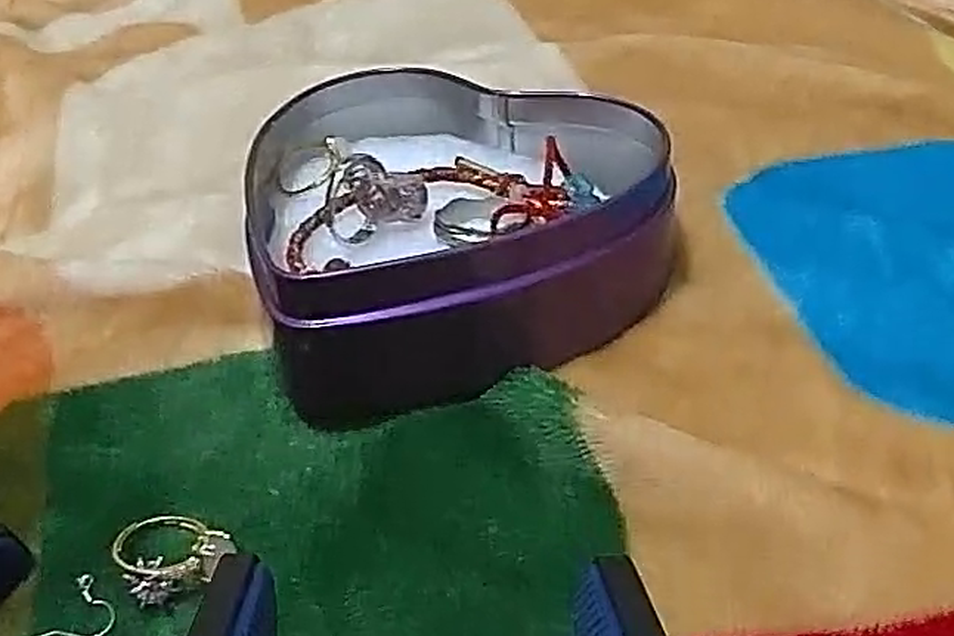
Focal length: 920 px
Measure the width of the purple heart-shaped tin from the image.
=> Something like 0.091 m.
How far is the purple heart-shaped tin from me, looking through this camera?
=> Around 0.175 m.
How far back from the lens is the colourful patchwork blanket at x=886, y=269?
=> Roughly 0.197 m.
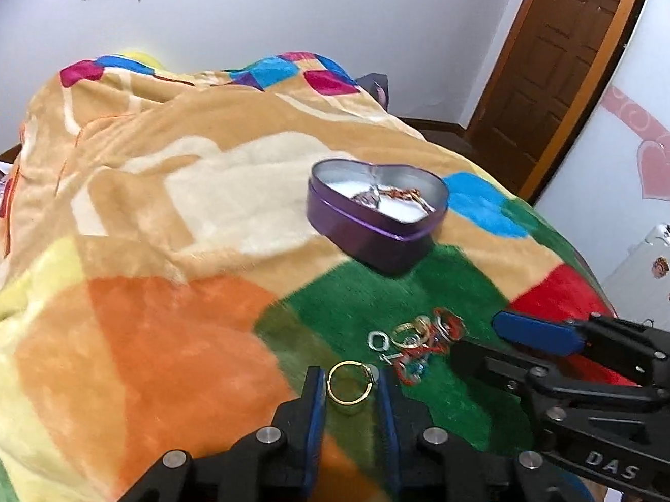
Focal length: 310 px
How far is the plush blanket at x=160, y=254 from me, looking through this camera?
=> Around 0.150 m.
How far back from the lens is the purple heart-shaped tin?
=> Roughly 0.169 m.
